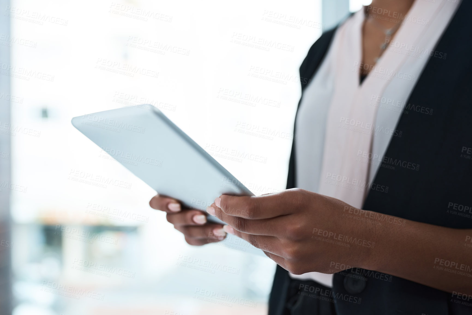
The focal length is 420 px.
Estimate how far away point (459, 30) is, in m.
0.412
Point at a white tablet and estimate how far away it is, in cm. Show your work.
Pixel: (162, 157)
Edge pixels: (84, 114), (261, 252)
Size in the image = √((261 - 84)² + (252 - 114)²) = 224 px
Actual size ≈ 17.9 cm
Depth = focal length · actual size / size in the image = 420 · 17.9 / 224 = 33.6 cm
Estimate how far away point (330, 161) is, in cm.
51.0
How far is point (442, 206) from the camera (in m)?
0.395
